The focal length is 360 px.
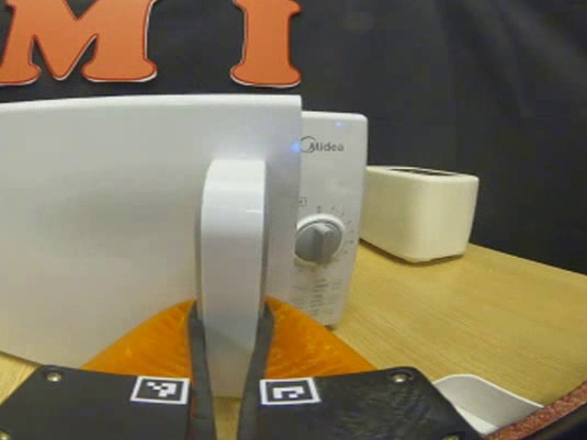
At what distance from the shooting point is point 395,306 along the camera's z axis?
0.347 metres

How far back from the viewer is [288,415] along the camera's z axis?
0.238 feet

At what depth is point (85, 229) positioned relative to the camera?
13.3 cm

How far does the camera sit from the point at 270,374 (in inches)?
3.78

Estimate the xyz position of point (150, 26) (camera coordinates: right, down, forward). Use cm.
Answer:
(-28.7, -46.0, 58.6)

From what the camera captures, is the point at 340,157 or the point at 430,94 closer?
the point at 340,157

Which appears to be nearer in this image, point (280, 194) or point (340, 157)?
point (280, 194)

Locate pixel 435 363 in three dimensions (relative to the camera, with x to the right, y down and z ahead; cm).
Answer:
(12.0, 13.5, 24.9)

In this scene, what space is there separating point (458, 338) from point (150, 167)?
0.303 metres

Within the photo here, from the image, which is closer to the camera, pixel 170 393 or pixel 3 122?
pixel 170 393

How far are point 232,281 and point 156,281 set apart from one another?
0.045 metres

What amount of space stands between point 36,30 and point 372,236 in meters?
0.807

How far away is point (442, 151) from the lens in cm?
87.6

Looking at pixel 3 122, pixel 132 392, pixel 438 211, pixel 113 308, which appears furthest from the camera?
pixel 438 211

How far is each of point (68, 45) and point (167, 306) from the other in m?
0.721

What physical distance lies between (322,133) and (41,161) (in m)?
0.171

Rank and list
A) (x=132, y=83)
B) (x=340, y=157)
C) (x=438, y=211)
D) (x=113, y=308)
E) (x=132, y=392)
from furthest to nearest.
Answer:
(x=132, y=83)
(x=438, y=211)
(x=340, y=157)
(x=113, y=308)
(x=132, y=392)

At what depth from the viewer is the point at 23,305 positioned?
146 mm

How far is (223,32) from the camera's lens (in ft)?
2.058

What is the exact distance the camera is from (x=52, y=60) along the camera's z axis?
0.532m

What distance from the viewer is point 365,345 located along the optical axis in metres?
0.280

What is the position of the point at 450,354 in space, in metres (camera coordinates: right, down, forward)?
(0.139, 0.133, 0.259)

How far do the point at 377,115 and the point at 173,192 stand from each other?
0.755 m
